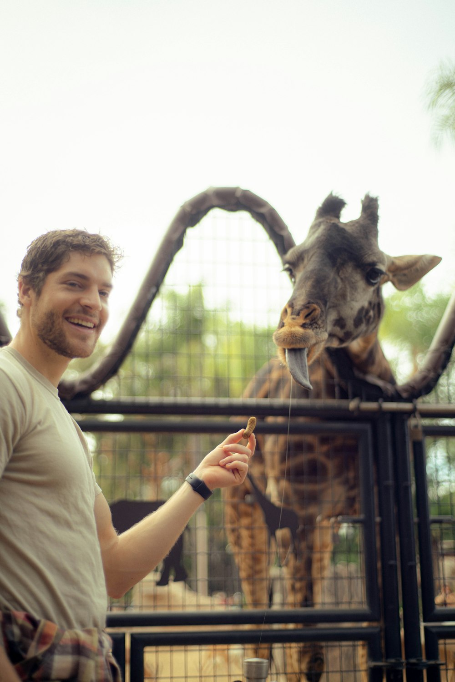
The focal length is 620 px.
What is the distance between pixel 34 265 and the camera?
1.88 meters

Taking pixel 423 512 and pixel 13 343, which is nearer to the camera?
pixel 13 343

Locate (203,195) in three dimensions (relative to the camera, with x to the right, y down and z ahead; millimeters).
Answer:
(-142, -849, 3590)

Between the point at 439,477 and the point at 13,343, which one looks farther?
the point at 439,477

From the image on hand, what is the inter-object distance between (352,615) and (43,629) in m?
1.96

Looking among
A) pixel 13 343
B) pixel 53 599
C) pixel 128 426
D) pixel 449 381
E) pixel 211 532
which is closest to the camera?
pixel 53 599

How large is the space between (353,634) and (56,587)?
76.0 inches

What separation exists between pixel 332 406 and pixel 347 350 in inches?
22.3

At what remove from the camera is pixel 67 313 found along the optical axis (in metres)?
1.83

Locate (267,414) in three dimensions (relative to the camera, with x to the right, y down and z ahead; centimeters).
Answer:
(21, 39, 322)

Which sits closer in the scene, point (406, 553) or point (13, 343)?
point (13, 343)

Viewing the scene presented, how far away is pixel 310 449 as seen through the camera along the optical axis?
13.9 feet

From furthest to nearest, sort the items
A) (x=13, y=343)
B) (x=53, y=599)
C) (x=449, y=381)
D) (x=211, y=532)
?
(x=211, y=532) > (x=449, y=381) > (x=13, y=343) > (x=53, y=599)

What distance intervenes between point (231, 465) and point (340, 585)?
430 centimetres

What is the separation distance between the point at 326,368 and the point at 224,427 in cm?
139

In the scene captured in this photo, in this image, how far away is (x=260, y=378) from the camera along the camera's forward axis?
17.4 ft

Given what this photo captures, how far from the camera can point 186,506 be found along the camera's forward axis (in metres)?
1.97

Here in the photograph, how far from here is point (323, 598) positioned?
390 centimetres

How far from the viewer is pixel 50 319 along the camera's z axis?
1808 millimetres

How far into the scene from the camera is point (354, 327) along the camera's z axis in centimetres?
348

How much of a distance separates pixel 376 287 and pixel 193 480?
2060mm

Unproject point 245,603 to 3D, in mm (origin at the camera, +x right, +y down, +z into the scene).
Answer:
(131, 1908, 4480)

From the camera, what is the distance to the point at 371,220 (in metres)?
3.65
